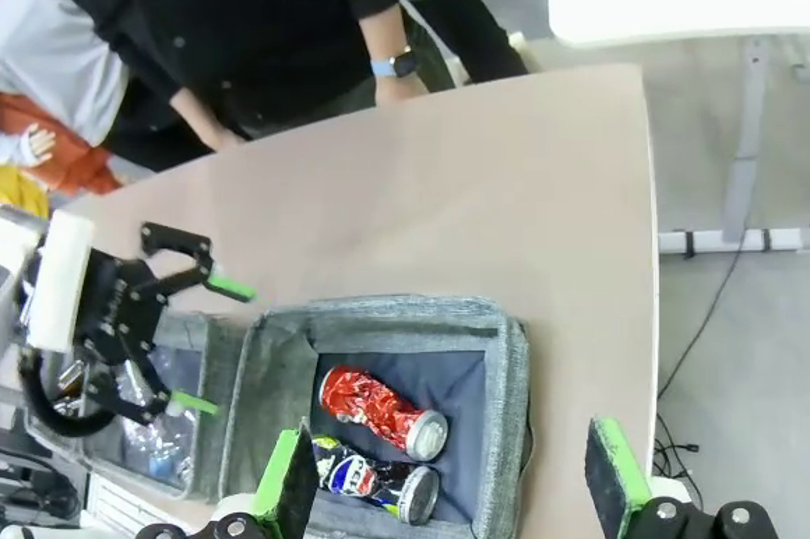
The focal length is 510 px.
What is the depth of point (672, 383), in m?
1.25
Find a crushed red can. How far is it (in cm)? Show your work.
Pixel: (354, 397)
Opposite edges: (373, 432), (394, 391)
Size in the image = √((394 - 373)² + (432 - 391)²) = 46 px
Actual size ≈ 4.4 cm
Distance from the camera = focal length · actual size / size in the image = 510 · 4.4 / 46 = 48.8 cm
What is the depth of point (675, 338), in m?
1.29
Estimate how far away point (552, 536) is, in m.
0.40
